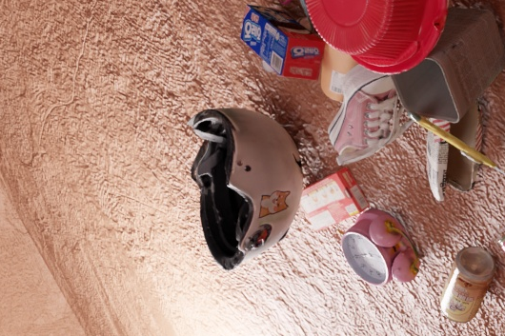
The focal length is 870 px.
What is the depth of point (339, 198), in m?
1.415
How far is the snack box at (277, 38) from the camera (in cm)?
122.4
